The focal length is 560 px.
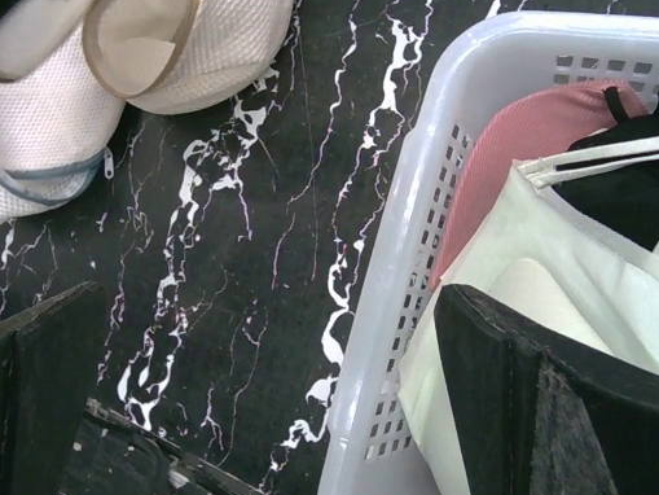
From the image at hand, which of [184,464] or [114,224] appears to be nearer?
[184,464]

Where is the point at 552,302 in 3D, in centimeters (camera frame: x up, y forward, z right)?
(-2.1, 21.8, 8.4)

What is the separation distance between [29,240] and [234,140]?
0.207 metres

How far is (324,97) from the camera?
0.387 meters

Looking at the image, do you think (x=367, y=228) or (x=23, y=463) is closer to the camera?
(x=23, y=463)

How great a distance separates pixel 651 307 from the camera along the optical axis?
7.34 inches

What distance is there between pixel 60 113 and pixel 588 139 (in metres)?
0.371

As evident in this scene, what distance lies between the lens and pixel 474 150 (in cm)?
26.8

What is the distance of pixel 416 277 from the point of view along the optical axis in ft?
0.866

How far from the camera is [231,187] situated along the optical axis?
1.326 feet

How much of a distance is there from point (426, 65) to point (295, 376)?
0.725ft

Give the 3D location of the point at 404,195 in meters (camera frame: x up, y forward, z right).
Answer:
(0.024, 0.253, 0.033)

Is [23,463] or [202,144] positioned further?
[202,144]

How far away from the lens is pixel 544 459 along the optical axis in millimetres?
90

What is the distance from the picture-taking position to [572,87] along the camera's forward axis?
258mm

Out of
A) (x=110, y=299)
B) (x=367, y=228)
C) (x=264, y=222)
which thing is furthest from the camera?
(x=110, y=299)

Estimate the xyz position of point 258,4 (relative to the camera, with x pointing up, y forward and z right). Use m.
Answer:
(0.147, 0.332, -0.043)

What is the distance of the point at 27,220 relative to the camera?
0.466 m

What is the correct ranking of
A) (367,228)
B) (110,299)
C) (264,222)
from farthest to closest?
(110,299) → (264,222) → (367,228)

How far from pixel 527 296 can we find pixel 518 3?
8.47 inches

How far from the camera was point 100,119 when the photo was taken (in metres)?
0.419

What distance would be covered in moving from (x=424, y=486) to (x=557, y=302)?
142 millimetres

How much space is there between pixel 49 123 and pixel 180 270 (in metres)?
0.158
